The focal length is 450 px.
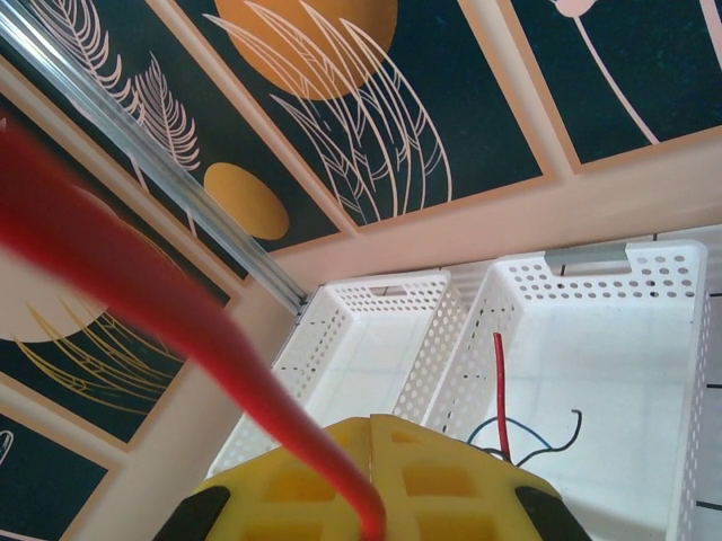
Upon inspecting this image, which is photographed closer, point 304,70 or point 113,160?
point 304,70

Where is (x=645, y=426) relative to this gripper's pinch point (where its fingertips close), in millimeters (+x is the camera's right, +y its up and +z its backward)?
(244, -96, -287)

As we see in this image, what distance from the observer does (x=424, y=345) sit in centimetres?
50.9

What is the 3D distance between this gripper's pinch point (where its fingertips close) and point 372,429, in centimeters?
1.3

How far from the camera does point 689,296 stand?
16.40 inches

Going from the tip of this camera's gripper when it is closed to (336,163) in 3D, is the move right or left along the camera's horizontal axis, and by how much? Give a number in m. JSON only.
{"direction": "left", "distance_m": 0.037}

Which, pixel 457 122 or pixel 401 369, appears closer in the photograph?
pixel 457 122

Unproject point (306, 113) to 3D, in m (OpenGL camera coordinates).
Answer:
(-0.073, 0.218, -0.599)

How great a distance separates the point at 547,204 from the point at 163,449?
2.330 feet

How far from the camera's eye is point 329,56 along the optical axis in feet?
1.71

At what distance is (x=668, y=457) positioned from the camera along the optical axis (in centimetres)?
35.6

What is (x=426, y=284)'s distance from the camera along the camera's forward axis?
0.60 metres

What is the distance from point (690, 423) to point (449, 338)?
0.865ft

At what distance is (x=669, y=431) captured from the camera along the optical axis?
0.37m

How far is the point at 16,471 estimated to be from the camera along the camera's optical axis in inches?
23.86

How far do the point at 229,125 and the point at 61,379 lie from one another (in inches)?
17.93

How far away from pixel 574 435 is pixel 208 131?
0.65 m

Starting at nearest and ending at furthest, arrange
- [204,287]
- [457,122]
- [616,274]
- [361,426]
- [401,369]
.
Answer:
[361,426] → [616,274] → [457,122] → [401,369] → [204,287]

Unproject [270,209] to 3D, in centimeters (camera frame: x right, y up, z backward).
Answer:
(-16.1, 11.8, -79.5)

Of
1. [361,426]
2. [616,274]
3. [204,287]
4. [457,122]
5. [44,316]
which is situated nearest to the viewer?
[361,426]

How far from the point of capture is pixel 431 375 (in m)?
0.51

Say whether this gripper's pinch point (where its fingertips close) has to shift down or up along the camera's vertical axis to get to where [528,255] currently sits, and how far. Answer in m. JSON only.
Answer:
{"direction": "up", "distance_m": 0.057}

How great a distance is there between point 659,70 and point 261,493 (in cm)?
49.4

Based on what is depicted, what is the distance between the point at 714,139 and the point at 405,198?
1.163 ft

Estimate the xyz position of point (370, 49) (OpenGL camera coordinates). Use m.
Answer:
(0.011, 0.253, -0.495)

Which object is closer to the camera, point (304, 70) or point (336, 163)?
point (304, 70)

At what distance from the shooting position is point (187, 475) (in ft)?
2.52
